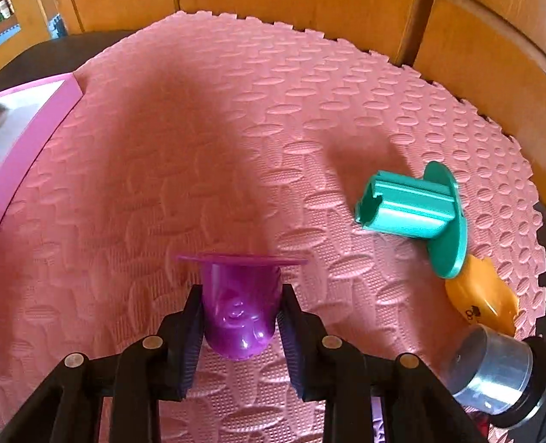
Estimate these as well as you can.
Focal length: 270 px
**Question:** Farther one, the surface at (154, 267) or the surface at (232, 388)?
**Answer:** the surface at (154, 267)

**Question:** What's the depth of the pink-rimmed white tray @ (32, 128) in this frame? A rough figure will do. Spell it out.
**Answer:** one hundred thirty-eight millimetres

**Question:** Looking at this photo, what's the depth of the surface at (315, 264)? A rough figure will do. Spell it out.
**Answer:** one hundred thirty-eight millimetres

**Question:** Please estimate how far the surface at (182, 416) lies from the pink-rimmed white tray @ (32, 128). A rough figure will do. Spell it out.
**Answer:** two hundred thirty-three millimetres

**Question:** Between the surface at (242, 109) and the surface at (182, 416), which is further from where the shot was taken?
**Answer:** the surface at (242, 109)

